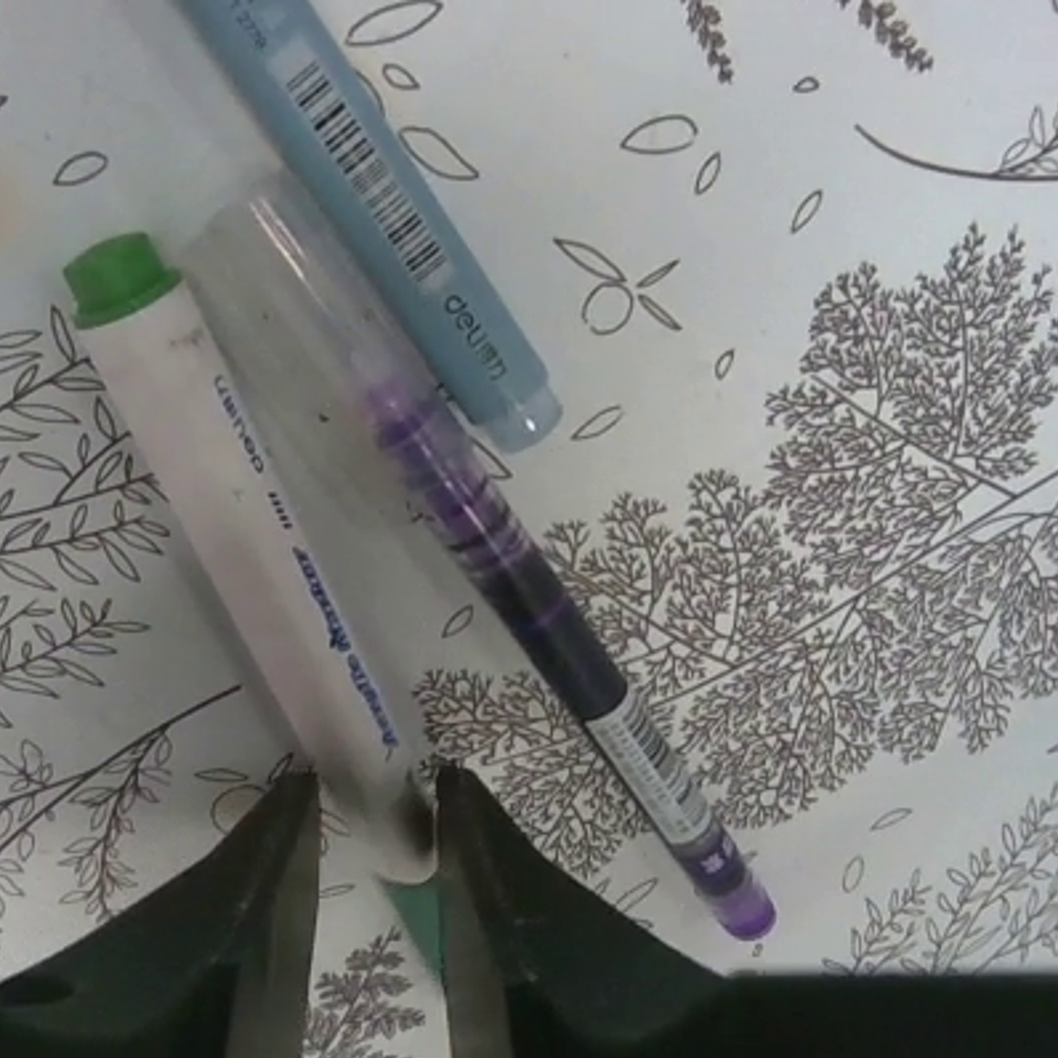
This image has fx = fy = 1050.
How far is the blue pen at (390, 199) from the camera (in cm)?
11.8
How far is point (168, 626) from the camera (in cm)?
13.7
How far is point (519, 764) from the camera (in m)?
0.16
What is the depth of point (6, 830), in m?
0.14
